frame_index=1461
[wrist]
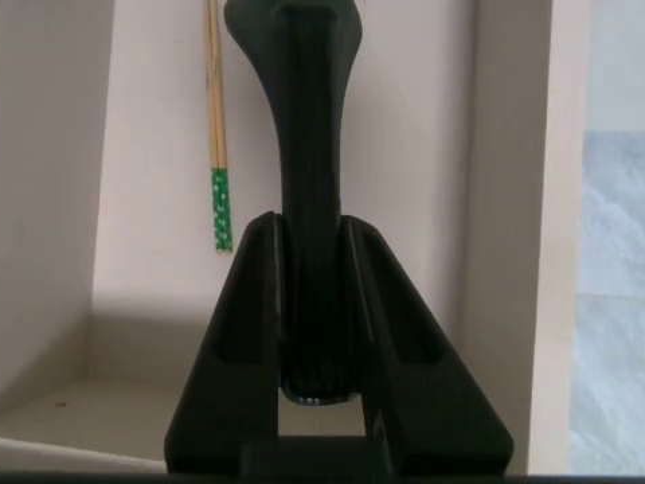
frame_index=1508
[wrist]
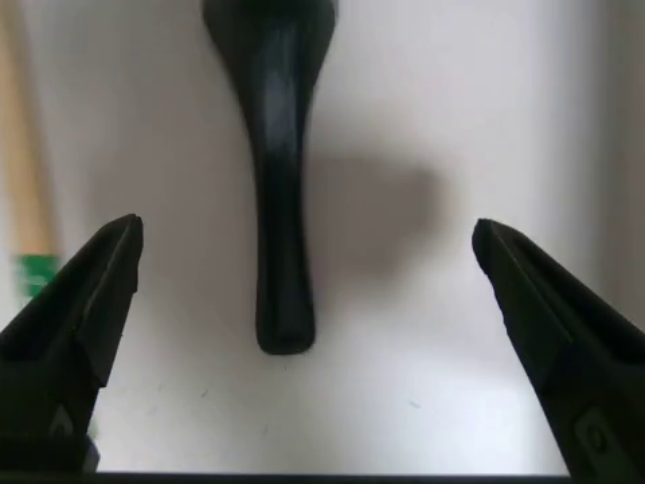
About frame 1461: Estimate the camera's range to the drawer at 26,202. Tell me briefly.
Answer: About 29.8 centimeters.
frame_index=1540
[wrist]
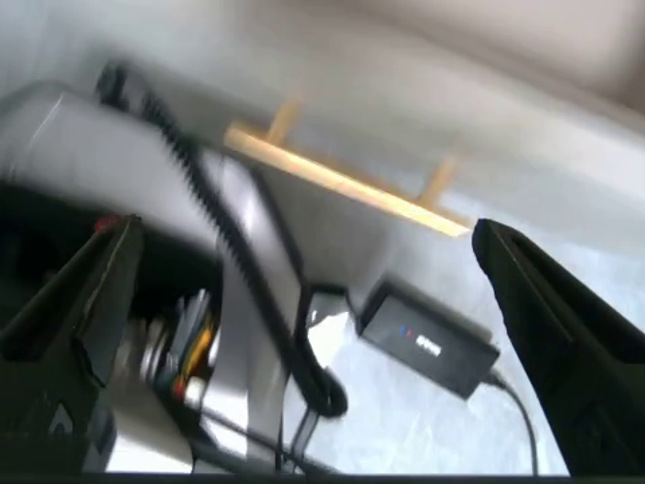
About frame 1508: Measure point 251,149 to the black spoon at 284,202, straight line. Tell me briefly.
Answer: Best guess: 2.3 centimeters.
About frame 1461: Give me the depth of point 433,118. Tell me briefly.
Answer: Its depth is about 39.5 centimeters.
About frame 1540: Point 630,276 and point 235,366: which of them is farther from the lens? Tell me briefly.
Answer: Point 630,276.
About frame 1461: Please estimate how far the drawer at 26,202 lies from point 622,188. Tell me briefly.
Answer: My estimate is 83.9 centimeters.
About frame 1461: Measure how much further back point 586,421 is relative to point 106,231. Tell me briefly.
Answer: 34.9 centimeters, approximately.
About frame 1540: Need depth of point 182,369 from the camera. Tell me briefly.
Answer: 65.6 centimeters.
